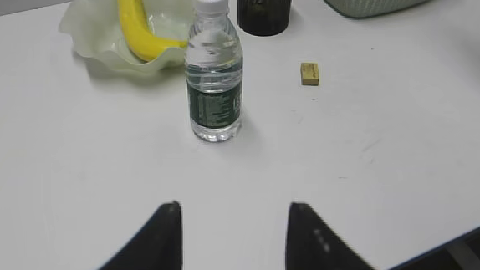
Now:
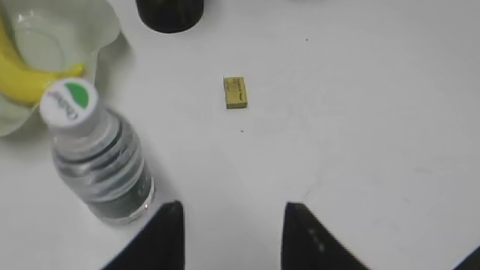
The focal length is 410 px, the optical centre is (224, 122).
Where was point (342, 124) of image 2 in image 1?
[399, 103]
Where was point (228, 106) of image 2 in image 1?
[303, 82]
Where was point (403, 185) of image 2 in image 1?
[454, 150]
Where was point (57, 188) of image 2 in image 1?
[165, 116]
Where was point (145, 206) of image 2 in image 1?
[233, 131]
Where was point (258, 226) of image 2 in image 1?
[322, 161]
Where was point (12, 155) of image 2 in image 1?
[136, 93]
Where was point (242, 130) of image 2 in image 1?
[313, 98]
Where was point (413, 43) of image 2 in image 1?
[465, 59]
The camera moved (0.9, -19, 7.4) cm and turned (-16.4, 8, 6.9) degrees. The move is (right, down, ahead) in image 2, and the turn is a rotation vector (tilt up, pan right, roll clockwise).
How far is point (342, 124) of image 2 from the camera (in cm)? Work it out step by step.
Same point in image 1: (399, 103)
Lens distortion: small
Without the rotation = (399, 103) rotated by (16.4, -8, -6.9) degrees = (332, -34)
Shift in y = -34 − 124 = -158 px
Pixels from centre = -34 − 122 = -156 px
Depth = (focal length × move down − pixels from centre × move ahead) / shift = (410 × (-19) − (-156) × 7.4) / (-158) = (-7790 − (-1154.4)) / (-158) = -6635.6 / (-158) = 42.0 cm
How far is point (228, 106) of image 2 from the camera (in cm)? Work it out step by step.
Same point in image 1: (303, 82)
Lens distortion: small
Without the rotation = (303, 82) rotated by (16.4, -8, -6.9) degrees = (235, -48)
Shift in y = -48 − 106 = -154 px
Pixels from centre = -48 − 122 = -170 px
Depth = (focal length × move down − pixels from centre × move ahead) / shift = (410 × (-19) − (-170) × 7.4) / (-154) = (-7790 − (-1258)) / (-154) = -6532 / (-154) = 42.4 cm
